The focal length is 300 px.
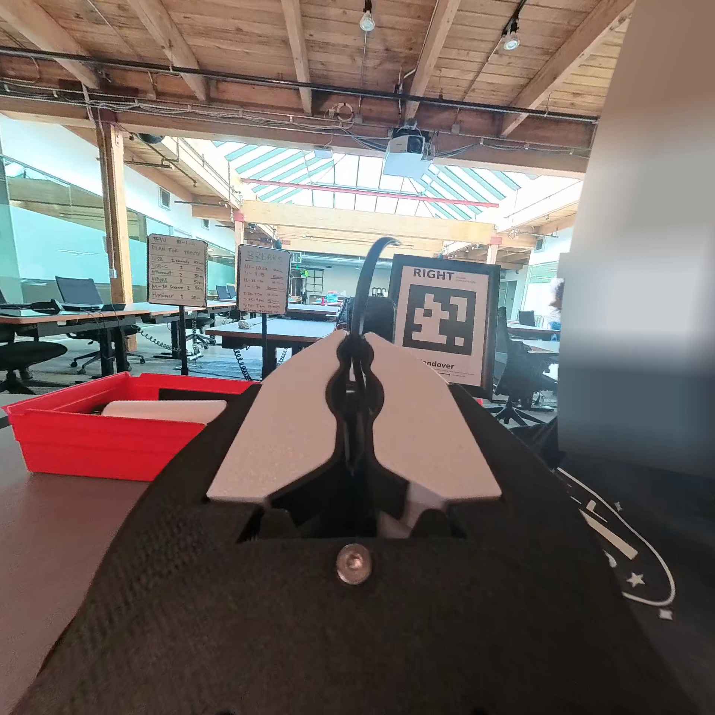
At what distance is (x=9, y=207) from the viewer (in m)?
3.968

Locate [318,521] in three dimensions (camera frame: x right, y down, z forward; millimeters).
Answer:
(-28, 119, 217)

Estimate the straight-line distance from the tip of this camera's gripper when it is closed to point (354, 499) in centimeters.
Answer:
8.0

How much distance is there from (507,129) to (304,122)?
250.0cm

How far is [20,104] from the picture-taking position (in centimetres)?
362.1

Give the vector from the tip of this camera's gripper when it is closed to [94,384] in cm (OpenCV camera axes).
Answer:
(-46.7, 5.7, 38.9)

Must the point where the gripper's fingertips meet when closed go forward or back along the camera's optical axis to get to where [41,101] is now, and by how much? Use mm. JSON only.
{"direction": "forward", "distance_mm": 3502}

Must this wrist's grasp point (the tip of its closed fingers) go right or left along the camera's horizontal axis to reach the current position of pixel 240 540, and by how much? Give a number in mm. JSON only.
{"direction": "left", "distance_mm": 21}

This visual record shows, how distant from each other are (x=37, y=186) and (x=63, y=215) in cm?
43.7

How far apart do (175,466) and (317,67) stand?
459.3cm

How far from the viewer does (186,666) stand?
3.9 cm

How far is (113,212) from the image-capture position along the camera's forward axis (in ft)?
12.847

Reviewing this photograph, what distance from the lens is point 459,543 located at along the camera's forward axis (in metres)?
0.052

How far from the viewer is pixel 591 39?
2500mm

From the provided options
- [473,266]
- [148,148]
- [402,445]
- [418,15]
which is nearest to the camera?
[402,445]

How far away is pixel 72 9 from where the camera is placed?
9.332ft

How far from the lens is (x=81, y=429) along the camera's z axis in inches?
15.90

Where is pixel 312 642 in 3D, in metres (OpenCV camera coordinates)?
(-0.006, 0.039, 0.041)

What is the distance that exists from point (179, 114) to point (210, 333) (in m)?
3.745

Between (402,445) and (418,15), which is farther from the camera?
(418,15)

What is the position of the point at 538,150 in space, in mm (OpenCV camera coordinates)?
(2397, -2741, 3968)

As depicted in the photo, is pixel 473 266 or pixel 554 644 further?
pixel 473 266

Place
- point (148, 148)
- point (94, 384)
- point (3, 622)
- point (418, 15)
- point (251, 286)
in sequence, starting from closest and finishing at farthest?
point (3, 622), point (94, 384), point (251, 286), point (418, 15), point (148, 148)

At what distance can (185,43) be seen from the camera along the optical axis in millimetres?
3118

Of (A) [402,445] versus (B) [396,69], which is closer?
(A) [402,445]

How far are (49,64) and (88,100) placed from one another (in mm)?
636

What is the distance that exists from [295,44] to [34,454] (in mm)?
3737
